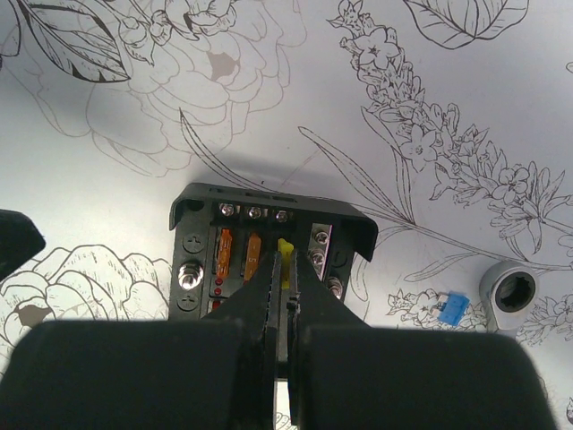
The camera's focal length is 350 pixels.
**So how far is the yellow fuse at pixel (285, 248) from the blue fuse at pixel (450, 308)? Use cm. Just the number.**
12.4

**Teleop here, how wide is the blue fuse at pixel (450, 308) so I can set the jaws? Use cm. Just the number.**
1.6

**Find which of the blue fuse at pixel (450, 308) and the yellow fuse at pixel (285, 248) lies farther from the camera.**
blue fuse

